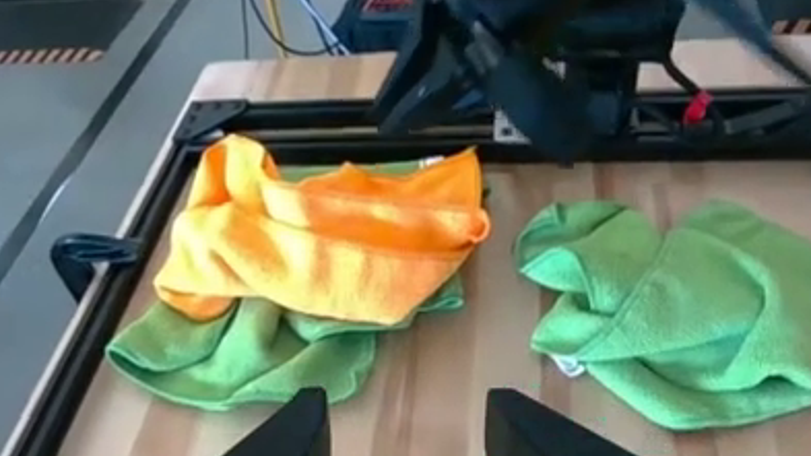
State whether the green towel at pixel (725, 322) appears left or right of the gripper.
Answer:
right
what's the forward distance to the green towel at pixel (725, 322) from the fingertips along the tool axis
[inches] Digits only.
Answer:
10.6
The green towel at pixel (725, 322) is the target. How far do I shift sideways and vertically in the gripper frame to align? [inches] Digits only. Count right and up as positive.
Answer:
[8.4, -3.6]
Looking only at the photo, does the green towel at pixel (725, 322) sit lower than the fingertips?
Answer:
no
